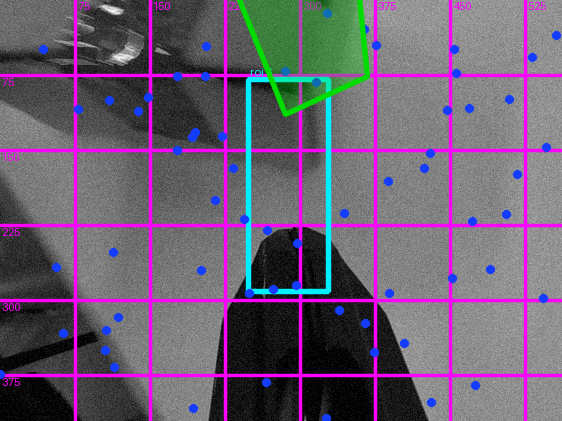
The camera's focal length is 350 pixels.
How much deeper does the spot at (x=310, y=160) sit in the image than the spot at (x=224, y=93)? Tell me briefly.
4.0 cm.
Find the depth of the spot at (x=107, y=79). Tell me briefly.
Maybe 12.6 cm.
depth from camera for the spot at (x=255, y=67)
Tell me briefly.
Somewhere near 11.0 cm.
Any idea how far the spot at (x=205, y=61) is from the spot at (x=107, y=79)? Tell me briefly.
I'd say 4.0 cm.
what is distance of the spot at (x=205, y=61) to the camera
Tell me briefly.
I'd estimate 11.3 cm.
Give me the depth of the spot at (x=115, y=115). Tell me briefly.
Roughly 15.8 cm.
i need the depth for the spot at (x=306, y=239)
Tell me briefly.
The spot at (x=306, y=239) sits about 7.8 cm away.
